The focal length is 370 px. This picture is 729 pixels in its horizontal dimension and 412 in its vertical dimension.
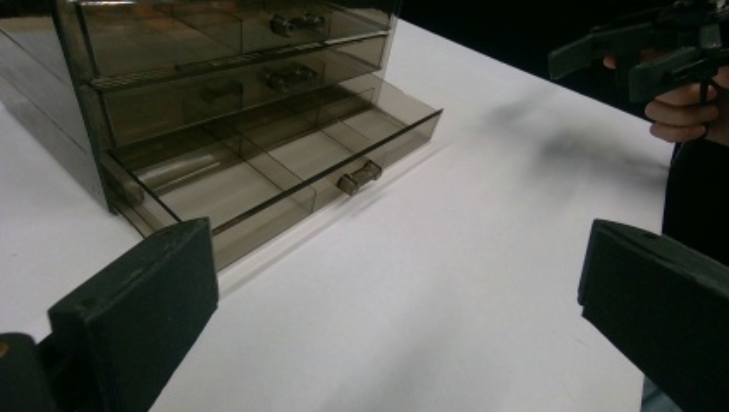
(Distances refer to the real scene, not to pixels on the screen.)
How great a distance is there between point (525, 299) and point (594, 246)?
0.145 m

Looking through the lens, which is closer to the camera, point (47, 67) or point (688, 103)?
point (47, 67)

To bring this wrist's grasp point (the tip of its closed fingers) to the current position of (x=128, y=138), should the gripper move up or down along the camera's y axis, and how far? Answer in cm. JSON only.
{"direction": "up", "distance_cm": 4.0}

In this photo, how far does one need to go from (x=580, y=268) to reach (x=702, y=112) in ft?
0.649

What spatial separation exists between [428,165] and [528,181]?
89 mm

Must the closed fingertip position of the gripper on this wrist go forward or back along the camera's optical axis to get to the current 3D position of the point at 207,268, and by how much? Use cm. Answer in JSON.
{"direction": "back", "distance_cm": 3.2}

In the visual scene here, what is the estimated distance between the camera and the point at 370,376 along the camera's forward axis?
16.2 cm

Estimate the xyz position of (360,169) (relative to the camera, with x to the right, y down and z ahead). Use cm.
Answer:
(-0.3, -2.4, 24.2)

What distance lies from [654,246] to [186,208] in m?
0.207

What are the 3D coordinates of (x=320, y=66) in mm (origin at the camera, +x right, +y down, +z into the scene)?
(-30, -97, 257)

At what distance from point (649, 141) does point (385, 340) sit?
0.441 meters

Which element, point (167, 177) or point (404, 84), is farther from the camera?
point (404, 84)

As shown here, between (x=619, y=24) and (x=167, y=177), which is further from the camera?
(x=619, y=24)

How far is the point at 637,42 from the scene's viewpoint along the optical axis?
30.4 centimetres

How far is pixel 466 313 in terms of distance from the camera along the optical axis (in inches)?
7.77

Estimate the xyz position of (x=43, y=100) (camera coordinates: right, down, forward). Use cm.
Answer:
(-15.5, -5.1, 17.8)

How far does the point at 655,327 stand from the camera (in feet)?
0.226

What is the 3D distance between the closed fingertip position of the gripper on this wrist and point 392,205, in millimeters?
137

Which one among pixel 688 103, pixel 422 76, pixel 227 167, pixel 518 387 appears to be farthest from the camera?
pixel 422 76

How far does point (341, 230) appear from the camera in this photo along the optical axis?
0.223m

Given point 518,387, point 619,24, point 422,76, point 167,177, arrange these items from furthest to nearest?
point 422,76
point 619,24
point 167,177
point 518,387

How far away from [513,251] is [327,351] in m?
0.141

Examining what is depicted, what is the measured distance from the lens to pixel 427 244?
0.230 metres

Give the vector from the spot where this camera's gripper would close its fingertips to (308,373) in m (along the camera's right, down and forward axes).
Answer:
(-0.033, 0.063, 0.043)

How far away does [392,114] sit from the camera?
0.329 meters

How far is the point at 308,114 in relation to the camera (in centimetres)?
27.9

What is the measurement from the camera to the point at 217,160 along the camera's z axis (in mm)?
233
